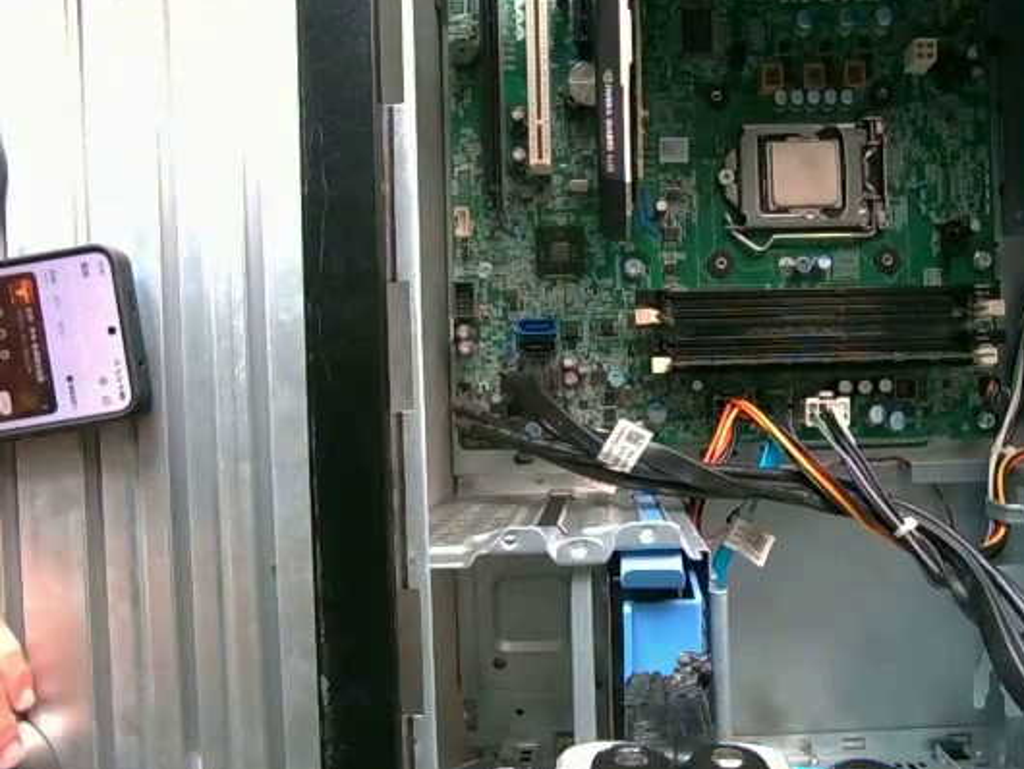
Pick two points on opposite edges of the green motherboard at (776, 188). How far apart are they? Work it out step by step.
Real size: about 24.3 cm
Endpoints: (451, 188), (992, 188)
Size in the image = 992 - 451 = 541 px
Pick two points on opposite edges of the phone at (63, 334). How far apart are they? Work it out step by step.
Real size: about 7.8 cm
Endpoints: (50, 254), (78, 425)
Size in the image = sqrt((78 - 50)^2 + (425 - 254)^2) = 173 px
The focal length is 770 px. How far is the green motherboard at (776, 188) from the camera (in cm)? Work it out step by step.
Depth = focal length * real size / size in the image = 770 * 24.3 / 541 = 34.6 cm
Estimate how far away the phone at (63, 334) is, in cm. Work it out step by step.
Depth = focal length * real size / size in the image = 770 * 7.8 / 173 = 34.7 cm
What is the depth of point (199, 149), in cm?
35.2
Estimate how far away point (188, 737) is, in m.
0.36
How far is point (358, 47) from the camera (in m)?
0.18
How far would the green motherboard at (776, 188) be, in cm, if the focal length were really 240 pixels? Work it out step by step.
Depth = focal length * real size / size in the image = 240 * 24.3 / 541 = 10.8 cm
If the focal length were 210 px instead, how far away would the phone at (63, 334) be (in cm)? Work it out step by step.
Depth = focal length * real size / size in the image = 210 * 7.8 / 173 = 9.5 cm
